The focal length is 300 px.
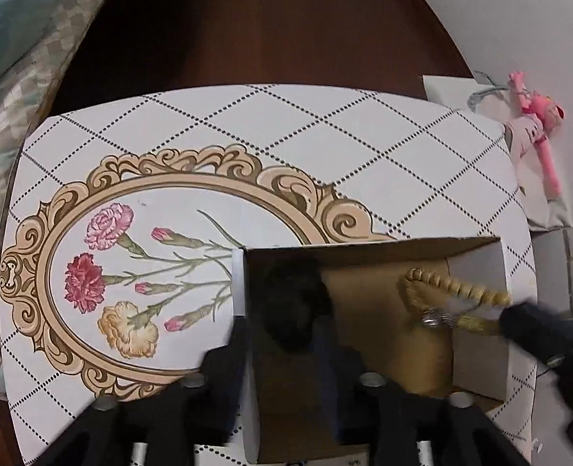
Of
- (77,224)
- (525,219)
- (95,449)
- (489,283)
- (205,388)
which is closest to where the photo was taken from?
(95,449)

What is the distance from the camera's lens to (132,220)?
0.704ft

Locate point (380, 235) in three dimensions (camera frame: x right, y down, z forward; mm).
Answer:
(76, 2, 230)

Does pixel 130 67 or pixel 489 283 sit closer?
pixel 489 283

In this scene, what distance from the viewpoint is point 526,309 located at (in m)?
0.094

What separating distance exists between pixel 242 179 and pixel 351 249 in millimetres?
112

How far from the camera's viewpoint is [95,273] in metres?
0.201

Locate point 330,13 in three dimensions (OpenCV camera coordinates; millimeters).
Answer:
(174, -851, 905)

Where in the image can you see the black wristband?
(292,305)

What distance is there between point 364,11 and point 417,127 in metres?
1.069

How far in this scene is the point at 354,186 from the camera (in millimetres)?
238

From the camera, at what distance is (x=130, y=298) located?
7.89 inches

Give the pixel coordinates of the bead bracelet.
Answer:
[444,295]

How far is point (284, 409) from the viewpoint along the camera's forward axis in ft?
0.625

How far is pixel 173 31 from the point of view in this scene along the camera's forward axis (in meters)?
0.818

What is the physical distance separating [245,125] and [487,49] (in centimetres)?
98.1

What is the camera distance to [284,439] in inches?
5.84

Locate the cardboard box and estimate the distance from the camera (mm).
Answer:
[479,365], 173 mm

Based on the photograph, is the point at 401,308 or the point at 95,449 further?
the point at 401,308

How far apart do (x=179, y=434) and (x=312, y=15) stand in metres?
1.213

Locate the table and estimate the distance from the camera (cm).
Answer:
(372, 136), 25.2 cm
